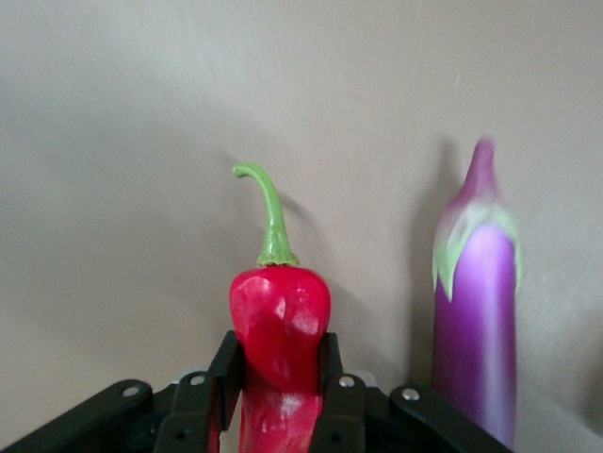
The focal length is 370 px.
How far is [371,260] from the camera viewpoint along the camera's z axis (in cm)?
19.7

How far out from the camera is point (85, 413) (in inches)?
3.92

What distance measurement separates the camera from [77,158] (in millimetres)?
210

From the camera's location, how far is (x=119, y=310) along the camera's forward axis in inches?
8.39

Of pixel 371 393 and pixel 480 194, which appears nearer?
pixel 371 393

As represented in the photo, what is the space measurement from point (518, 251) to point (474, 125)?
0.069 m

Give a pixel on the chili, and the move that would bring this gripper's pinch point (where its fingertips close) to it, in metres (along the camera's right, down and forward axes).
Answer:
(281,317), offset (0.002, -0.029, -0.026)

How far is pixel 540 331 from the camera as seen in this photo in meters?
0.190

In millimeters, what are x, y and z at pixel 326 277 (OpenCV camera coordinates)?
(12, 26, 200)

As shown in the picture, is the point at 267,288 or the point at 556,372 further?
the point at 556,372

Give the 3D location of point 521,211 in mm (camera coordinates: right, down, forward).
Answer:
(112, -10, 188)

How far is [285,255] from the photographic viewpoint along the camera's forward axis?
0.511 feet

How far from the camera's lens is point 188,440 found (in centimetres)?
8.4

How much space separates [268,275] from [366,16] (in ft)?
0.474

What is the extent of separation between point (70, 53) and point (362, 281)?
0.209m

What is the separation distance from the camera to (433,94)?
0.188 metres

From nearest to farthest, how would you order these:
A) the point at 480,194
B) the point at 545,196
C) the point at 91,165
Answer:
the point at 480,194 → the point at 545,196 → the point at 91,165

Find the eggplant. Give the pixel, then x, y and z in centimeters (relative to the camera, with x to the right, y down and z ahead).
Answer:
[476, 311], at (7.4, 3.5, 15.7)

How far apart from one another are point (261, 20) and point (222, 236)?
11.8 cm
